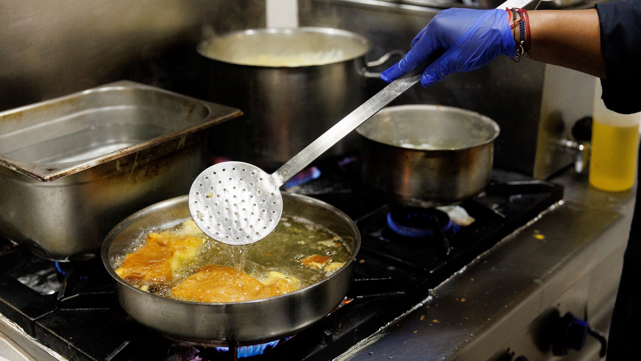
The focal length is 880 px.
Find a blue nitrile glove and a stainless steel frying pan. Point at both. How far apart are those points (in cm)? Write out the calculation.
Blue nitrile glove: at (458, 44), depth ≈ 119.6 cm
Stainless steel frying pan: at (230, 314), depth ≈ 102.6 cm
Offset in the image plane ≈ 44.6 cm
Depth offset = 119.6 - 102.6 = 17.0 cm
Distance = √(offset in the image plane² + depth offset²) = √(44.6² + 17.0²) = 47.7 cm
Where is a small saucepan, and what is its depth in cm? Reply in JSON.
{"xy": [427, 154], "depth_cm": 134.3}
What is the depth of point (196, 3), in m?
1.705
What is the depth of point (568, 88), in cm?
163.9
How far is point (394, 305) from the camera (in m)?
1.219
